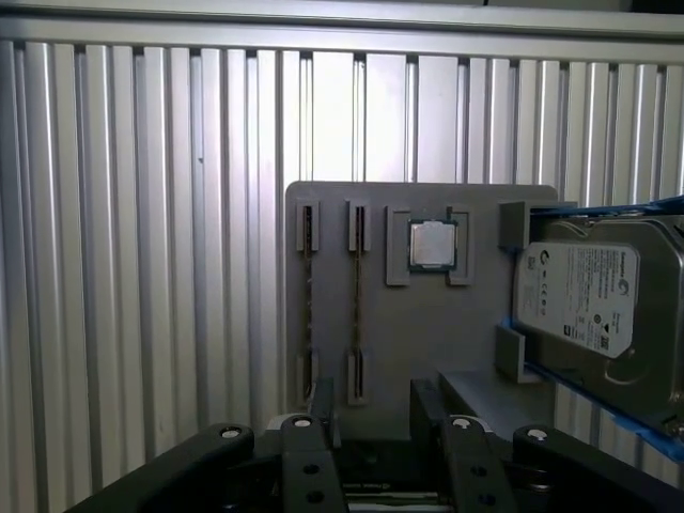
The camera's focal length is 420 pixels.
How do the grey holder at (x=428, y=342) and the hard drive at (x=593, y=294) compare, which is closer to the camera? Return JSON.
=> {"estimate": "hard drive"}
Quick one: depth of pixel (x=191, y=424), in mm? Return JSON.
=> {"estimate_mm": 318}
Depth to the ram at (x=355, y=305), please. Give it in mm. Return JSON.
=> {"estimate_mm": 312}
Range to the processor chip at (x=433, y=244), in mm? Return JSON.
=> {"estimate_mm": 303}
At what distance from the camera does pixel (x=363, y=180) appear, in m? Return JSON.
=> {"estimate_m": 0.314}
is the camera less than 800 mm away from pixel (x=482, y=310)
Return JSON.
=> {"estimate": true}
